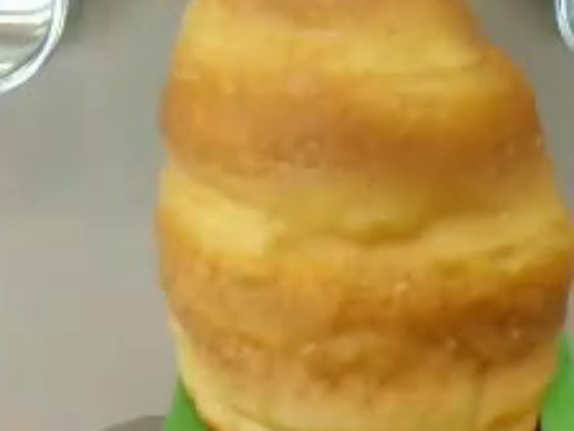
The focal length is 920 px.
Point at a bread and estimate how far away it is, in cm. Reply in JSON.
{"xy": [360, 243], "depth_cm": 10.1}
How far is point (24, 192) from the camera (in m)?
0.321
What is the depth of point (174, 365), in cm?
34.1
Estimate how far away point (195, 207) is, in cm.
10.7
